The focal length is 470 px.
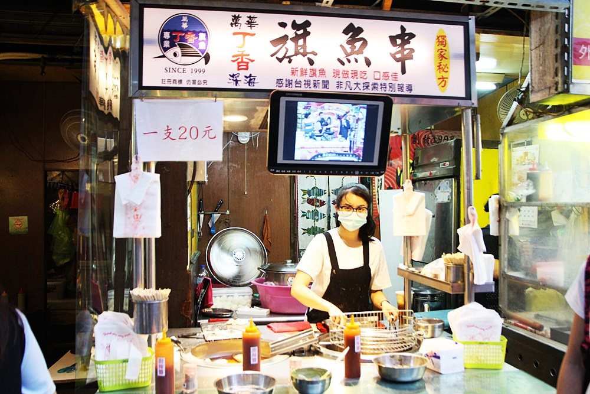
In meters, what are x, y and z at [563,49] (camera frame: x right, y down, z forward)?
(1.57, -0.86, 2.75)

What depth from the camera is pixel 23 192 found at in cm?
646

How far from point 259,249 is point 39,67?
3.44 meters

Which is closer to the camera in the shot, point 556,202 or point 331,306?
point 331,306

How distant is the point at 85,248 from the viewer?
2.20 metres

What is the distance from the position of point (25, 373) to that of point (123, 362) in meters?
0.38

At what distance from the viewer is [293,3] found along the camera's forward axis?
8.05 ft

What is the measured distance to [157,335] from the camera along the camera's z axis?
222 cm

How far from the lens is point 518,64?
459cm

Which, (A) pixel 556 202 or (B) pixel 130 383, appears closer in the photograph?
(B) pixel 130 383

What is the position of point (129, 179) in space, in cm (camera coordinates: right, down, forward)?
(-73, -8, 209)

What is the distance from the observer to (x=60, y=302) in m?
6.76

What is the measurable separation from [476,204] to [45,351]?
225 inches

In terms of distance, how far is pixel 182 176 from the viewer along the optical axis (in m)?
3.39

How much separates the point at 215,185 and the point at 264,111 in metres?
4.31

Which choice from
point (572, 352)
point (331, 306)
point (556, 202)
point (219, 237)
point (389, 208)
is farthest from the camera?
point (389, 208)

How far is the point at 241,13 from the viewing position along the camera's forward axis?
2.21 metres

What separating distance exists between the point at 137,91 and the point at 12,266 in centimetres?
541

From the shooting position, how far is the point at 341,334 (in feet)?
7.76

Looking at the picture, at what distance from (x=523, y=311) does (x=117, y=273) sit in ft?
10.6

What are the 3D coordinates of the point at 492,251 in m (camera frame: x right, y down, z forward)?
(2.11, 0.58, 5.03)

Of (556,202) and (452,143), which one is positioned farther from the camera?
(452,143)

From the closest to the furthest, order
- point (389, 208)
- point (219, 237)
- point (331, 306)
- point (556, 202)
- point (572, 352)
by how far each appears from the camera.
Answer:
point (572, 352), point (331, 306), point (556, 202), point (219, 237), point (389, 208)
